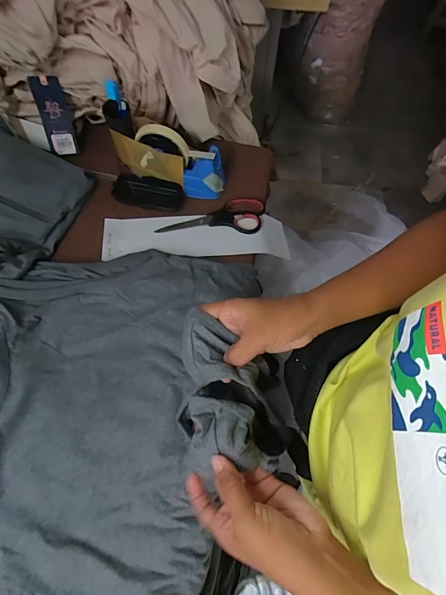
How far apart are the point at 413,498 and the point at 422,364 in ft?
0.247

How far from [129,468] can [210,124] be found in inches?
21.65

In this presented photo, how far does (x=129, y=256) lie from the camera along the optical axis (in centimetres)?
51.0

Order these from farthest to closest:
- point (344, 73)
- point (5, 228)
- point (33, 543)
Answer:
point (344, 73)
point (5, 228)
point (33, 543)

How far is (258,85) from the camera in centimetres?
152.4

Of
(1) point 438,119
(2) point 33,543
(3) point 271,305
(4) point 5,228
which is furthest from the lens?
(1) point 438,119

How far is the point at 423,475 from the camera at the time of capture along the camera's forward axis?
18.2cm

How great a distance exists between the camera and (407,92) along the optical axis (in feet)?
5.391

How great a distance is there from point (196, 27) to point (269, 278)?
46.0cm

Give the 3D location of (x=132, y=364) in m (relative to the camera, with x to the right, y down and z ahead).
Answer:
(-0.124, 0.091, 0.453)

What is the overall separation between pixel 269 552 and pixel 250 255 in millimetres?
389

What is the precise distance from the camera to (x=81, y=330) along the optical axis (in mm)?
467

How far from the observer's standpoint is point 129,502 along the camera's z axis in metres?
0.386

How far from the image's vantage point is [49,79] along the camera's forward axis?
52.5 cm

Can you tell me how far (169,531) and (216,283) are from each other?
31.4 cm

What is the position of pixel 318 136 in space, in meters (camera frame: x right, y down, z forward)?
(0.492, -0.828, 1.695)

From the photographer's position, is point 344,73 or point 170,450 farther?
point 344,73

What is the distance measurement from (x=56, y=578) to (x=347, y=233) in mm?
982

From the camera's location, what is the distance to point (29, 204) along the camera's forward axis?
0.526 m

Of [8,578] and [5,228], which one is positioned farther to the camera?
[5,228]

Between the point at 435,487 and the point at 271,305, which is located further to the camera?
the point at 271,305

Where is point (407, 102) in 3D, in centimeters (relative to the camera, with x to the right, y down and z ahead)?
(92.9, -98.6, 166.5)

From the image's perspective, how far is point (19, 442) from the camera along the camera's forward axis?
0.393 m
